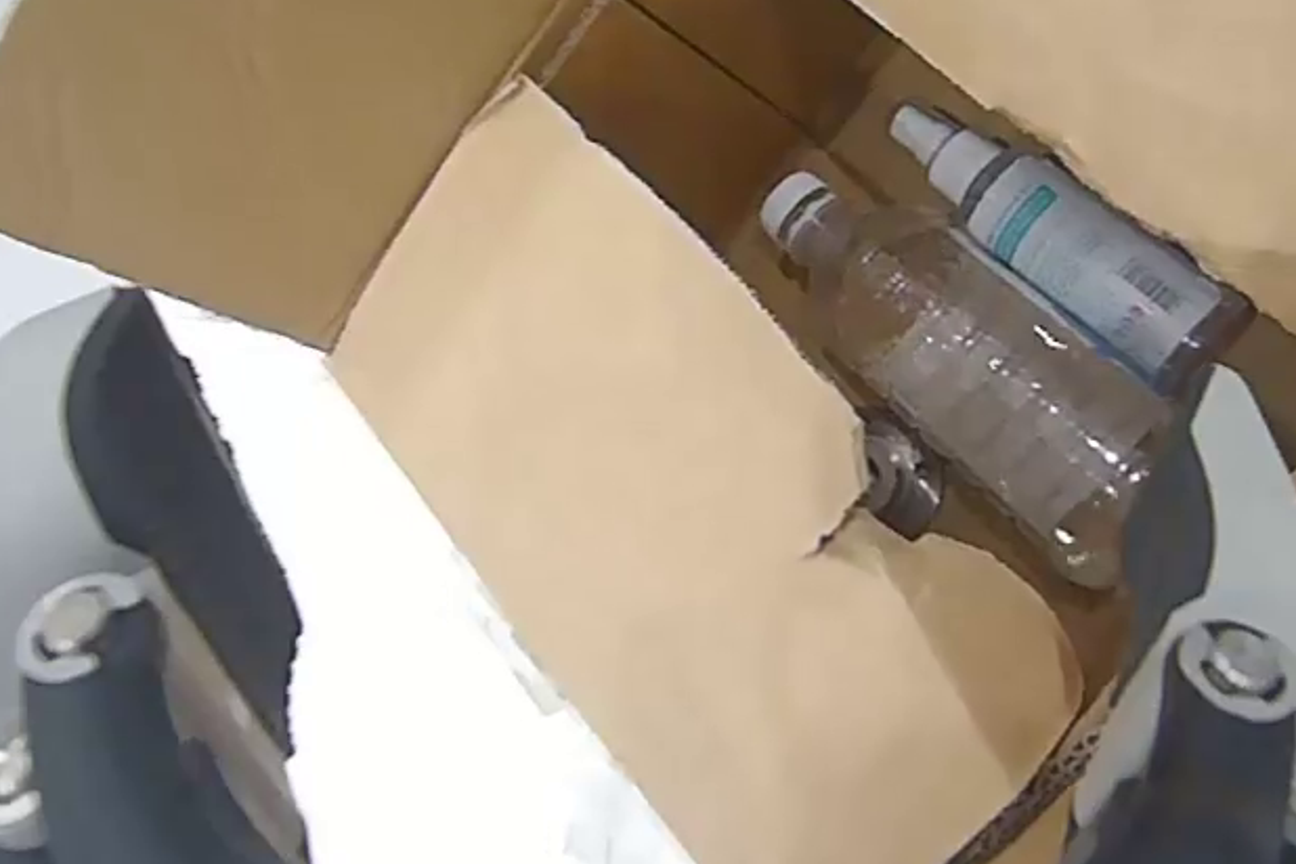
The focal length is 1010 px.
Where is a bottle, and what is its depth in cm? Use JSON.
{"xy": [1129, 290], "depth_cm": 34.3}
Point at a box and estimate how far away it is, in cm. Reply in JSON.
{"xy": [412, 36], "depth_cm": 31.3}
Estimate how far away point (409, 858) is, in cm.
47.6
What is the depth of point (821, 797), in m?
0.249
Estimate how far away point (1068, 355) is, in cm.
35.7
